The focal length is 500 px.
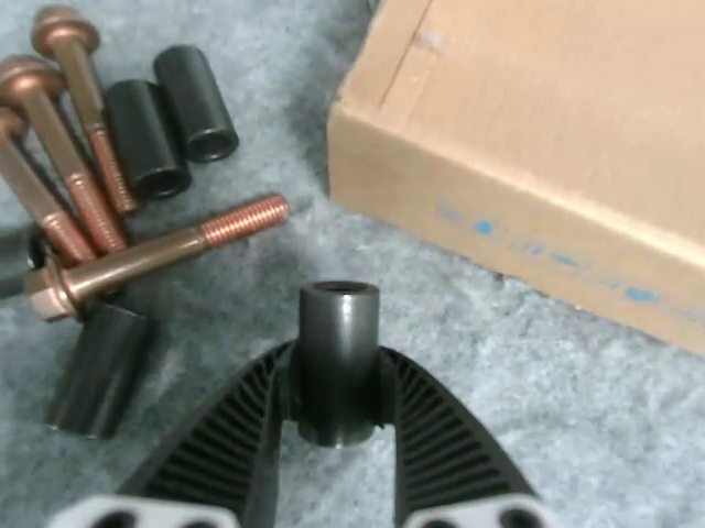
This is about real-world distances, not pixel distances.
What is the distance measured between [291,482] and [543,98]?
0.484 feet

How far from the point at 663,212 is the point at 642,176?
1.4 cm

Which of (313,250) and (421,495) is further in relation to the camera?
(313,250)

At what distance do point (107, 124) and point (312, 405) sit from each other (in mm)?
108

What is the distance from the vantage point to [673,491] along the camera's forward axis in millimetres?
138

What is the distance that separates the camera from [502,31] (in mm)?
181

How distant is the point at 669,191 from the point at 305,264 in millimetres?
122

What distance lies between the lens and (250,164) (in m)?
0.16

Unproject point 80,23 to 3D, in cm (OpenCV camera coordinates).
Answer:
(-9.1, -7.7, 15.8)

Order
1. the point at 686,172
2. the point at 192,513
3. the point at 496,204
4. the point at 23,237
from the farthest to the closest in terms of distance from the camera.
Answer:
the point at 686,172
the point at 23,237
the point at 496,204
the point at 192,513

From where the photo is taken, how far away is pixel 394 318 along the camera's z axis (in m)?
0.15

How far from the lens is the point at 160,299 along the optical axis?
0.480 ft

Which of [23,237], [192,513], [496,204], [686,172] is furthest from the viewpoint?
[686,172]

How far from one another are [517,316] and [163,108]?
0.409 ft

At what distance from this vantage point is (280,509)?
0.434ft

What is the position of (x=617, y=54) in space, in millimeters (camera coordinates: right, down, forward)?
(91, -76, 181)

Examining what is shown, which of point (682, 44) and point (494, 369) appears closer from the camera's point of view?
point (494, 369)

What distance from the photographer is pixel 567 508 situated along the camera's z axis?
13.6cm

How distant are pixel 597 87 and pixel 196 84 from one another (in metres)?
0.14

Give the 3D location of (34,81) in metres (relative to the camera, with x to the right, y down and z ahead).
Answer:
(-0.101, -0.056, 0.151)

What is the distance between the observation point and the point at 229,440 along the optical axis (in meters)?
0.09

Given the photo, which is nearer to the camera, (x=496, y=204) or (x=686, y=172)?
(x=496, y=204)

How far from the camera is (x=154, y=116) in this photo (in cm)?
14.9
